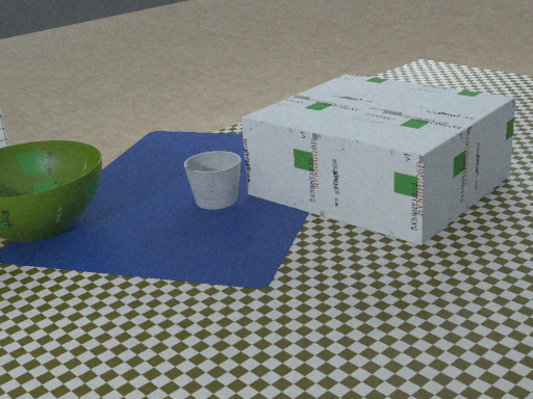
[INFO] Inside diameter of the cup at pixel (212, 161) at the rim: 5.2 cm
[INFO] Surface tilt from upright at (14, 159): 15 deg
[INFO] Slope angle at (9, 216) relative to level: 70 deg
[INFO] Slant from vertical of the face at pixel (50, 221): 35 deg
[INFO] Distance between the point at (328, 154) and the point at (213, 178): 11.8 cm
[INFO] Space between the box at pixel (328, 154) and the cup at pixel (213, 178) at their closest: 0.5 cm
